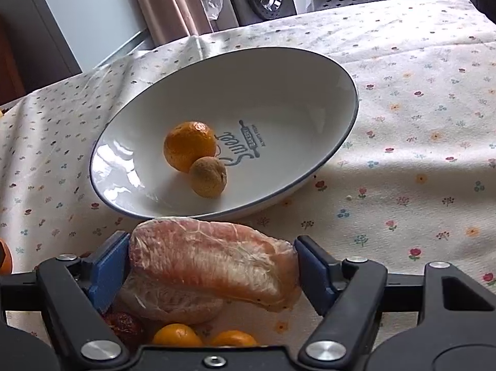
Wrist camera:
Q: Which of the small yellow-brown fruit at (207, 176) or the wrapped pomelo segment would a ball rolled straight from the camera at constant speed hit first, if aimed at each in turn?
A: the wrapped pomelo segment
Q: Suppose the wrapped pomelo segment and the small yellow-brown fruit at (207, 176) were aligned directly in front of the lens, one behind the other. Which would hide the other, the small yellow-brown fruit at (207, 176) or the wrapped pomelo segment?
A: the wrapped pomelo segment
Q: When handing tools across in bottom-to-top image order, which of the wrapped pomelo segment or the small yellow-brown fruit at (207, 176) passes over first?
A: the wrapped pomelo segment
